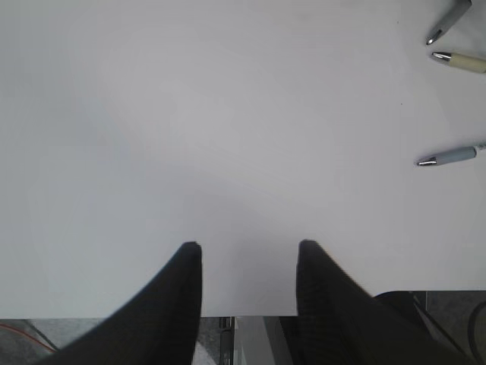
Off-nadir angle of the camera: 7°
